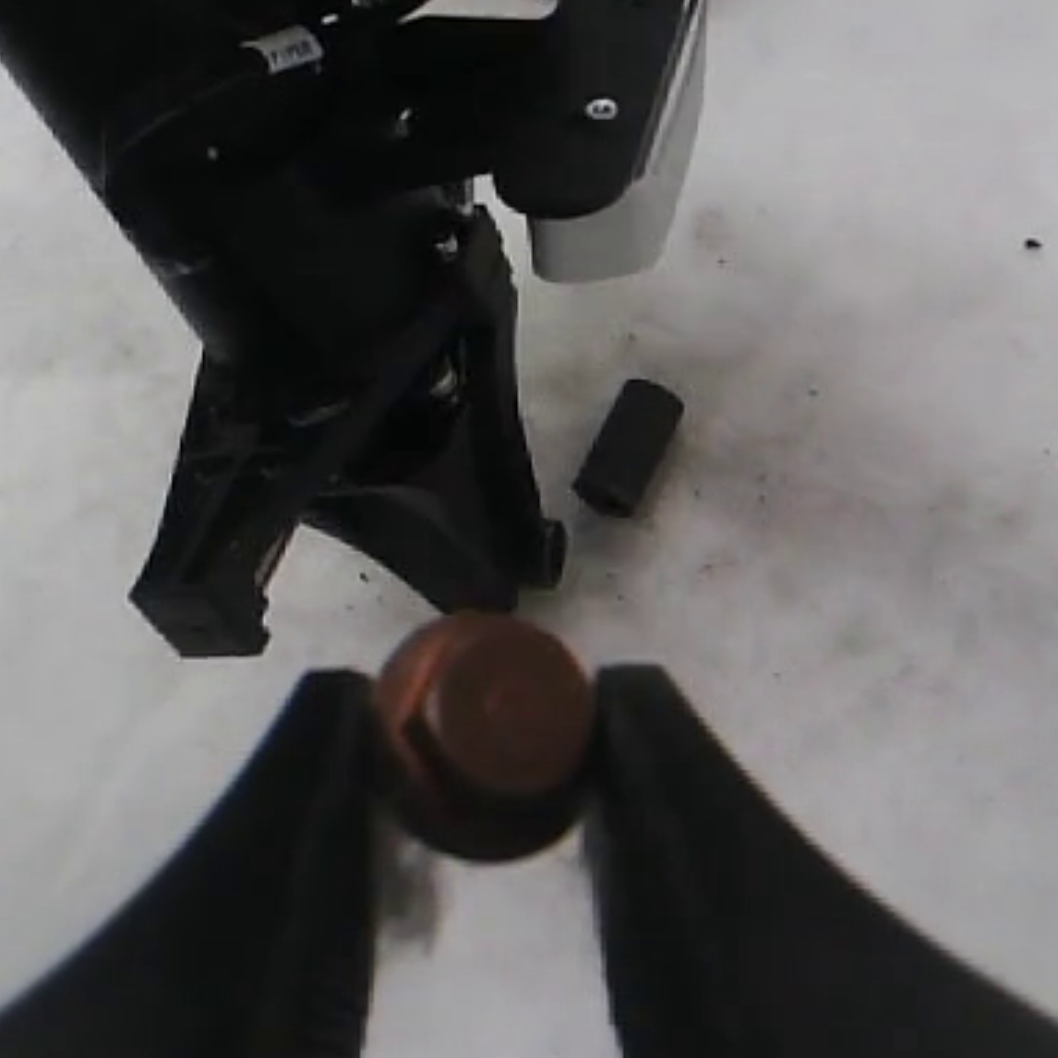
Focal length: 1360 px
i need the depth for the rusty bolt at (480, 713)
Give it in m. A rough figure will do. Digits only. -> 0.11
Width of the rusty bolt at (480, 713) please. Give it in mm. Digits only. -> 17
